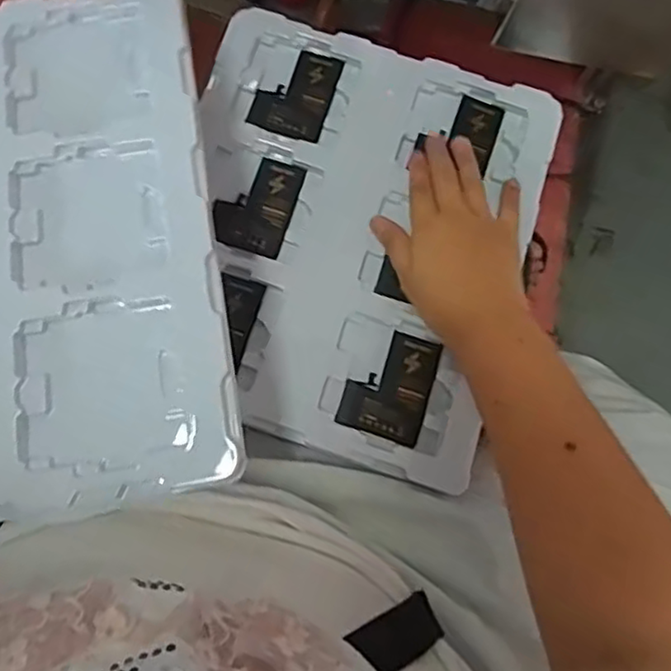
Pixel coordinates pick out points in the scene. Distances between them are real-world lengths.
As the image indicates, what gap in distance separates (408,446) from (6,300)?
290 millimetres

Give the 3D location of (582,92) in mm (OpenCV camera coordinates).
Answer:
(410, -407, 1076)

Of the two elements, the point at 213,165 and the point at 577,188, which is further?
the point at 577,188

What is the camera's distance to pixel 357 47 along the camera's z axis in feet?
1.660

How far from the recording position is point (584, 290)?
1091mm

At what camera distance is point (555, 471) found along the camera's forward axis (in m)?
0.345

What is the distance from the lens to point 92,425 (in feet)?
1.168

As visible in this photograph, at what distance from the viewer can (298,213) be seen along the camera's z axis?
1.641 feet

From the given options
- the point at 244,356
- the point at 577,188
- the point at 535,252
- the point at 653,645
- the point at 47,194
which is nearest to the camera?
the point at 653,645

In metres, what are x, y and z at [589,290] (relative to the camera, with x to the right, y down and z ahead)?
(0.408, -0.079, 1.091)

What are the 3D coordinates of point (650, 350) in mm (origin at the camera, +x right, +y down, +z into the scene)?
(500, 16, 1100)

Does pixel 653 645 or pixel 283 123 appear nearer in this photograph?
pixel 653 645

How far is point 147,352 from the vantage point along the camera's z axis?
0.362m

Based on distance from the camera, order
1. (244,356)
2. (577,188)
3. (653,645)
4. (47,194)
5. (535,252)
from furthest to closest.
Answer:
(577,188) > (535,252) > (244,356) > (47,194) > (653,645)

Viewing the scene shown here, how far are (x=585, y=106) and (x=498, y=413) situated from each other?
35.39 inches

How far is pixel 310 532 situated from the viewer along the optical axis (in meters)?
0.387

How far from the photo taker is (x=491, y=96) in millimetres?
519

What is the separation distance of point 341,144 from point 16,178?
0.245 metres

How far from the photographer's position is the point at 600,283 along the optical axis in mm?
1093

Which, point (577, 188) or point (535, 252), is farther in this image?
point (577, 188)

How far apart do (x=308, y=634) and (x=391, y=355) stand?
0.229 meters

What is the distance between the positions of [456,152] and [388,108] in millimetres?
69

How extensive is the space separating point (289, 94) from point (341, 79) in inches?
1.73
